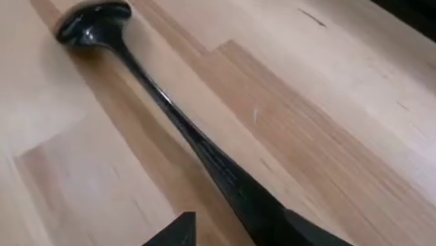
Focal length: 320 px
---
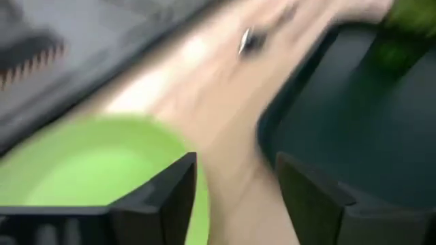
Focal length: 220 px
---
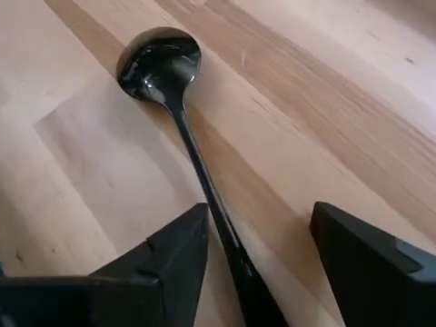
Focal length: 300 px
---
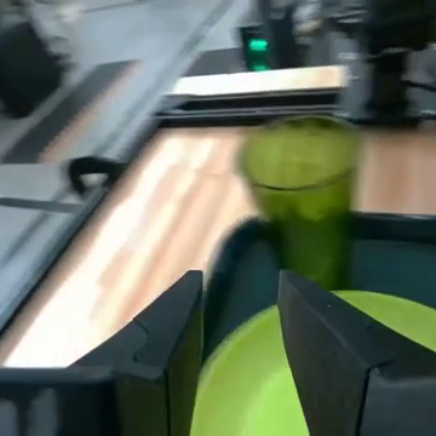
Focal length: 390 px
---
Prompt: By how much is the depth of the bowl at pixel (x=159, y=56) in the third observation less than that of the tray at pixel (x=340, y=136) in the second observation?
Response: 13.8 centimetres

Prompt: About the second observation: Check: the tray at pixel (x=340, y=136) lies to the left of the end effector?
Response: No

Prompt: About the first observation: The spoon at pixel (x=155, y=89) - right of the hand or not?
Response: No

